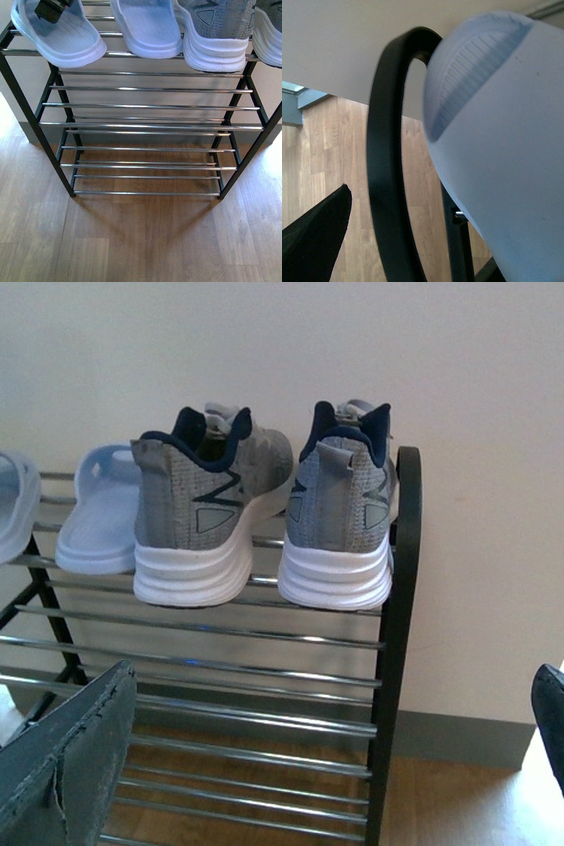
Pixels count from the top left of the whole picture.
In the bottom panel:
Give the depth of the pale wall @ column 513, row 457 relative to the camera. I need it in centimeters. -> It's about 50.3 cm away.
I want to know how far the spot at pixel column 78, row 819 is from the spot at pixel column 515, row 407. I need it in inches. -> About 20.6 in, straight-line.
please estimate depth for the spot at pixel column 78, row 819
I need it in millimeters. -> Depth: 77 mm.
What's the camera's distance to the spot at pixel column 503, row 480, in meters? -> Depth: 0.517 m.
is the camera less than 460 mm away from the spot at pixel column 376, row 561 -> Yes.
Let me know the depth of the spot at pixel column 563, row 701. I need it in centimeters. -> About 8.6 cm from the camera.
